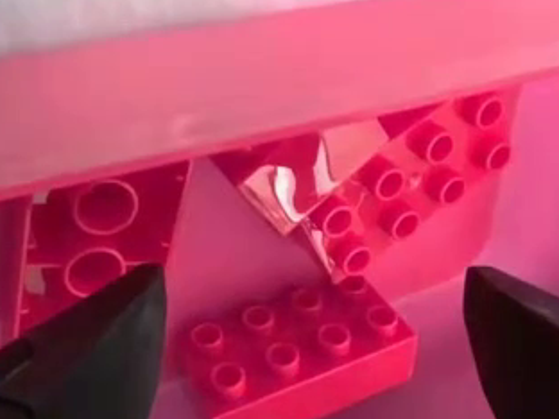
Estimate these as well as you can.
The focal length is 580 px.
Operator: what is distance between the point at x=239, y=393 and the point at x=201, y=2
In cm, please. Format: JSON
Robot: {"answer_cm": 9.6}
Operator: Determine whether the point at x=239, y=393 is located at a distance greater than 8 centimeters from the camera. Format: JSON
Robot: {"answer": true}
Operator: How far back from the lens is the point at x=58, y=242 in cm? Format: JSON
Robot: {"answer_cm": 11.5}
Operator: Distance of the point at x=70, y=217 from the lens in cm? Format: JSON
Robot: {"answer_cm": 11.2}
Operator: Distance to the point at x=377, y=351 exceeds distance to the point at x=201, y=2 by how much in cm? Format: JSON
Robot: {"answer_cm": 3.5}
